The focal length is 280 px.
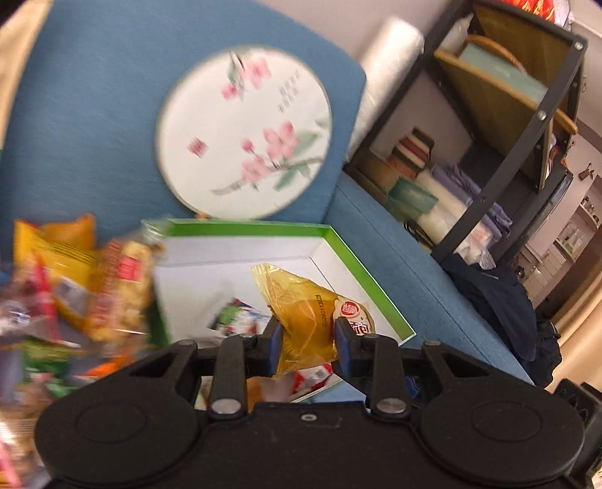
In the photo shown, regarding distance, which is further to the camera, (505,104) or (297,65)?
(505,104)

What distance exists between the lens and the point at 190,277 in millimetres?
299

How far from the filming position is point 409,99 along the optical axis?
504 millimetres

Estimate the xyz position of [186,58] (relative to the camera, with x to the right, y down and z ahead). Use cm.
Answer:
(-11.9, -19.3, 19.9)

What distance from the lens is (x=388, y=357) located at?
83mm

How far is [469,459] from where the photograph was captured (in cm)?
3.8

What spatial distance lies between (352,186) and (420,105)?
0.31 meters

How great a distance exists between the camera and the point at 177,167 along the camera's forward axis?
24.6 cm

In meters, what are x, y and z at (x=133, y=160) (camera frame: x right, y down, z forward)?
(-0.169, -0.094, 0.219)

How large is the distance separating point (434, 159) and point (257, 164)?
62.4 cm

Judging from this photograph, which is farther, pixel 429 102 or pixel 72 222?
pixel 429 102

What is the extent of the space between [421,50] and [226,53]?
0.35 meters

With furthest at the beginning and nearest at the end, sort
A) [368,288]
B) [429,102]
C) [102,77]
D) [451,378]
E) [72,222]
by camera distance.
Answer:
1. [429,102]
2. [368,288]
3. [72,222]
4. [102,77]
5. [451,378]

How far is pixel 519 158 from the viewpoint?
1.028 ft

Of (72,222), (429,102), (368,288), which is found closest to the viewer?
(72,222)

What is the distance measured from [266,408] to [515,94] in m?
0.54

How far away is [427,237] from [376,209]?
0.24 meters

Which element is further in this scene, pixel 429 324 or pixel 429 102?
pixel 429 102

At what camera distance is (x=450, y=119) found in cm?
63.3

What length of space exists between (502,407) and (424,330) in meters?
0.29

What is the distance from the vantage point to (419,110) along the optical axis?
1.776 feet

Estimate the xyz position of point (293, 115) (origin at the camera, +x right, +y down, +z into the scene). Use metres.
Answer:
(-0.017, -0.156, 0.276)

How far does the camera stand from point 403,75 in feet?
1.24
